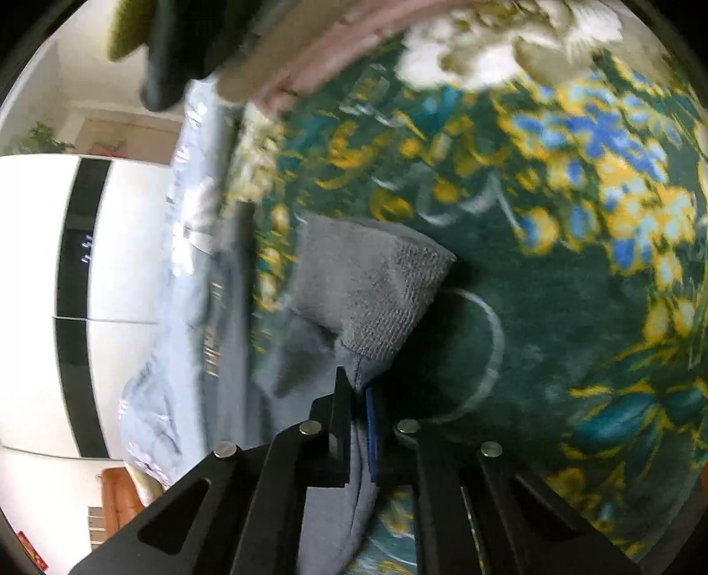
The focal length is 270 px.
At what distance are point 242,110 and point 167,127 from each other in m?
2.644

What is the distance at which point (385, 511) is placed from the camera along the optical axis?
0.139 m

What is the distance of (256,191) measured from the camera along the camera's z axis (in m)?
0.300

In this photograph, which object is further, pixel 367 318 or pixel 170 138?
pixel 170 138

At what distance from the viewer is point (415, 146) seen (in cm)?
13.7

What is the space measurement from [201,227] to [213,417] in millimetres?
333

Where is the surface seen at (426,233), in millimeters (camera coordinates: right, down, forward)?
(36, -36, 134)

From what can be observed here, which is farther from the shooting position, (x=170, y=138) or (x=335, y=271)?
(x=170, y=138)

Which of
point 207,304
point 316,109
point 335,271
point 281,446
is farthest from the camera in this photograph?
point 207,304

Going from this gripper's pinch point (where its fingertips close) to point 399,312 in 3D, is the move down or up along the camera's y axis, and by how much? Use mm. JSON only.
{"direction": "up", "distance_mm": 33}

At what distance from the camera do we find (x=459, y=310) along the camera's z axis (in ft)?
0.398

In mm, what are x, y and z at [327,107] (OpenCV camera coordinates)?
(-26, -183, 204)

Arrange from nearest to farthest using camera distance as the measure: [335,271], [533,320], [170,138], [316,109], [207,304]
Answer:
[533,320], [335,271], [316,109], [207,304], [170,138]

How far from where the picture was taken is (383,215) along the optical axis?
15.4 centimetres

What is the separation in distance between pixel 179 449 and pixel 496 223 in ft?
3.627

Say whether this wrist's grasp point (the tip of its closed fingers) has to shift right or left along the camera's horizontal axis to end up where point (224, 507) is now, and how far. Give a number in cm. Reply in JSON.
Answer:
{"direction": "left", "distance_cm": 3.3}

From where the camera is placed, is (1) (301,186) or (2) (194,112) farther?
(2) (194,112)

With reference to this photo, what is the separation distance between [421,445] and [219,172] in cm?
51.7

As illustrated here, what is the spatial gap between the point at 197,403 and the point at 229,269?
0.313 m

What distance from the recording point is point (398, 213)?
0.146 m

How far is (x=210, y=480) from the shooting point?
0.176 feet

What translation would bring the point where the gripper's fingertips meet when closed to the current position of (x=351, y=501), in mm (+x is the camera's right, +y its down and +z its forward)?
(-4, 96, 21)

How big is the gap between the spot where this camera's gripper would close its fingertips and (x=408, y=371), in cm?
2.9

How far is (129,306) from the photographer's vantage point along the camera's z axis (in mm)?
1186

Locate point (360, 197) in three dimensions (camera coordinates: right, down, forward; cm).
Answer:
(0.3, -6.9, 16.7)

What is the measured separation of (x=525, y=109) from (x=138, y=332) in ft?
5.898

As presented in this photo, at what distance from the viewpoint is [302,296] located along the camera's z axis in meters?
0.152
